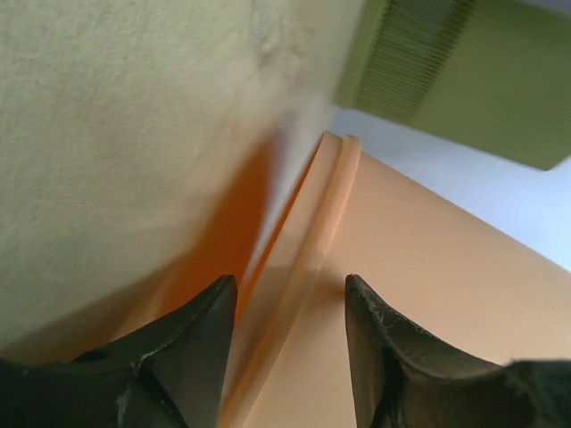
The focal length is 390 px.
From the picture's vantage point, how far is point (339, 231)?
0.498 ft

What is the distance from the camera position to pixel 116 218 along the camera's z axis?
0.099 meters

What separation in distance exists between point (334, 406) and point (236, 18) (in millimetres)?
125

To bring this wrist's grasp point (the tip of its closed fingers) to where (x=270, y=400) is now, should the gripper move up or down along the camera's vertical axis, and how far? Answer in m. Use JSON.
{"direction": "down", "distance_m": 0.034}

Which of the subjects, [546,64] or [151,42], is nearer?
[151,42]

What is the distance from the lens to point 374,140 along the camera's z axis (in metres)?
0.658

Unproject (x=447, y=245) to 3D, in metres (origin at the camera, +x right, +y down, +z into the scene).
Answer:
(0.071, 0.014, 0.163)

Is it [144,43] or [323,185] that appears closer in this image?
[144,43]

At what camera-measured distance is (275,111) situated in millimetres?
211

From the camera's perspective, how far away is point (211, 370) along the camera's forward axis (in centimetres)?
10.6

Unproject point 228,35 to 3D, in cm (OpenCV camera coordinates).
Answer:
(-1.7, -5.4, 11.8)

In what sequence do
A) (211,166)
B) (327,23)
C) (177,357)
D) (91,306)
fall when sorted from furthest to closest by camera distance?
(327,23) > (211,166) > (91,306) > (177,357)

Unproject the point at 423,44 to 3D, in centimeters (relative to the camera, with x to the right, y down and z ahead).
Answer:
(14.9, -18.3, 40.4)

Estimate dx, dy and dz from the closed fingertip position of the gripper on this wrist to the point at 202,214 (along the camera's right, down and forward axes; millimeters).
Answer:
(-37, -25, 13)

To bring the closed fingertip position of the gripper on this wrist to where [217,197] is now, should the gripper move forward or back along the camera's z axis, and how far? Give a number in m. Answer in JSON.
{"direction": "forward", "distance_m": 0.023}

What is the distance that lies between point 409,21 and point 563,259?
51.2 cm

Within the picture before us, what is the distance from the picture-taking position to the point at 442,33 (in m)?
0.390

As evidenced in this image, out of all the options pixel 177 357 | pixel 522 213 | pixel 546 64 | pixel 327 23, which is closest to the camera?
pixel 177 357

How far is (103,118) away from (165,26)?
0.082ft

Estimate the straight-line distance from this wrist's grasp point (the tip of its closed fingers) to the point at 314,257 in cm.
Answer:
1.4

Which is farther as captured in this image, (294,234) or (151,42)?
(294,234)

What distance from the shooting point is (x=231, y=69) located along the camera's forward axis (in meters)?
0.130

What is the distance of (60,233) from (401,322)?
0.259 feet

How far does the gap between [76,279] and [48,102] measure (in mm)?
45

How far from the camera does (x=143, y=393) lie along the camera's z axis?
0.064m

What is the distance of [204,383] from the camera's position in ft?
0.326

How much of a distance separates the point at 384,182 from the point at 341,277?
5.6cm
